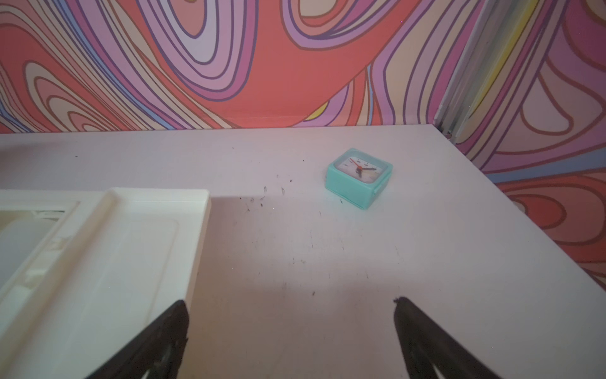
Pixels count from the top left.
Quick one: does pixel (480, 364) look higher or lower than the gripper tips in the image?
lower
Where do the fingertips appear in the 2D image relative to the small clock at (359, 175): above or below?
below
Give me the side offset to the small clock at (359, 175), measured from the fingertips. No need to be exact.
8 cm to the right
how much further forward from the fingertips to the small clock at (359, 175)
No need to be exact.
17 cm
